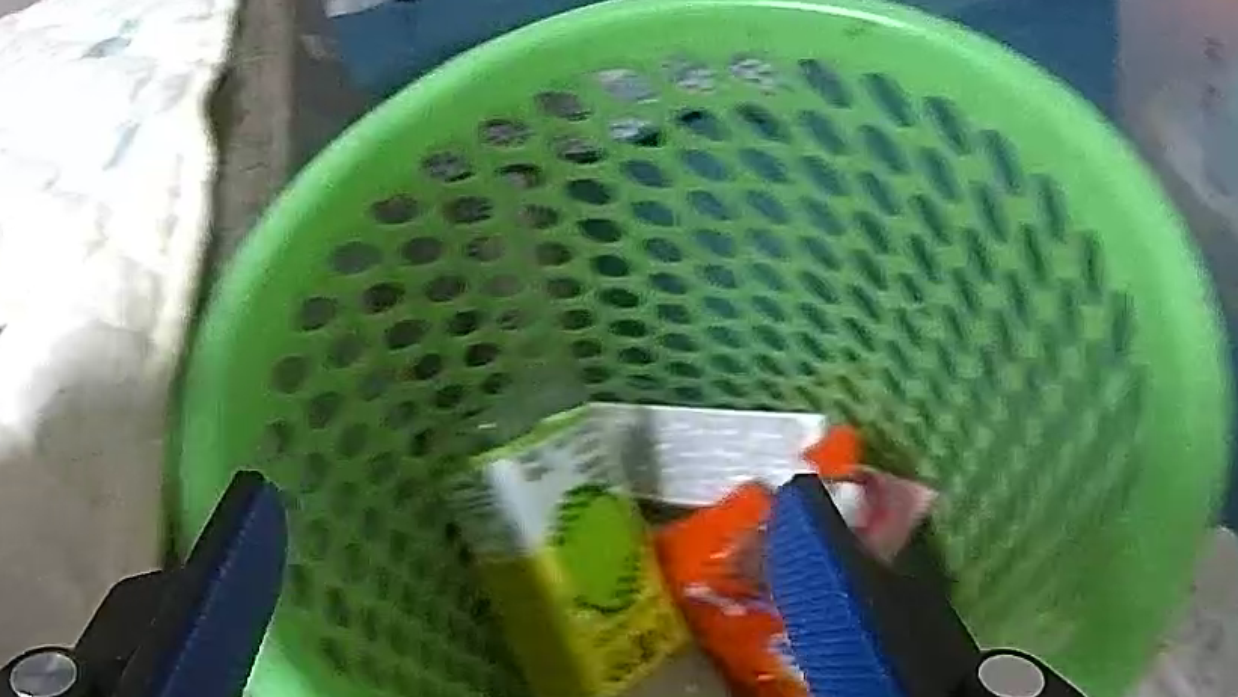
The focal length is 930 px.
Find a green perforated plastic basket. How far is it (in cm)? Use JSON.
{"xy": [848, 208], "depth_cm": 33.1}
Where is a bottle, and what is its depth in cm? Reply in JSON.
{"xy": [605, 650], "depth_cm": 30.7}
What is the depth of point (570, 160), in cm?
33.7
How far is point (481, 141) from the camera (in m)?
0.32
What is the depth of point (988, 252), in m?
0.28
